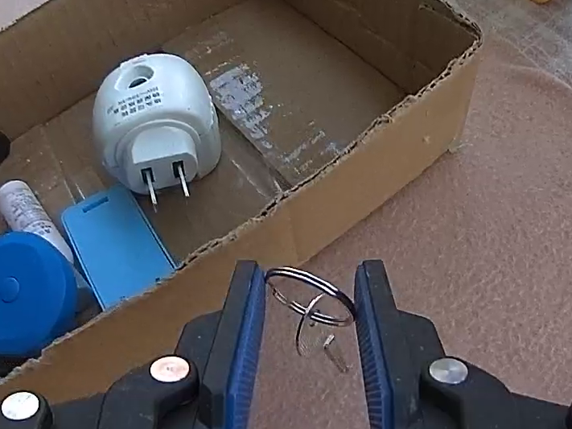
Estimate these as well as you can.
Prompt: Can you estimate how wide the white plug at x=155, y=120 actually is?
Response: Approximately 51 mm

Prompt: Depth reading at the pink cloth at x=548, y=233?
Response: Approximately 201 mm

